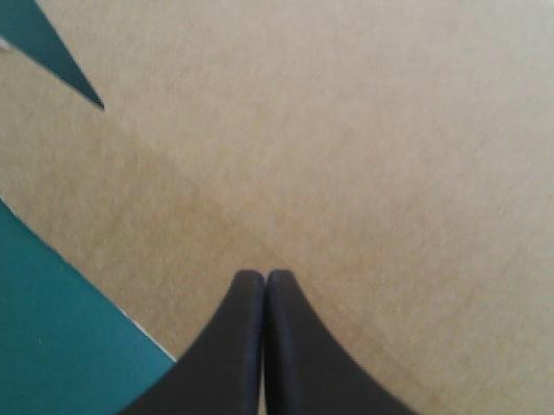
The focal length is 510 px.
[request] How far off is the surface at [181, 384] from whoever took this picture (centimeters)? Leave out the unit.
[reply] 7.5
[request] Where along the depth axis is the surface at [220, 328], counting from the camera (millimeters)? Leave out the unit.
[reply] 92
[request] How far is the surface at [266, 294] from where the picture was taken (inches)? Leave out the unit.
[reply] 4.2
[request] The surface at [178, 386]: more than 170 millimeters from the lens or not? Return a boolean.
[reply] False
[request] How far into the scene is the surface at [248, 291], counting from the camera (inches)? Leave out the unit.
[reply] 4.2
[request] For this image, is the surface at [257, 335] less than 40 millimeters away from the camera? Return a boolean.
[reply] False
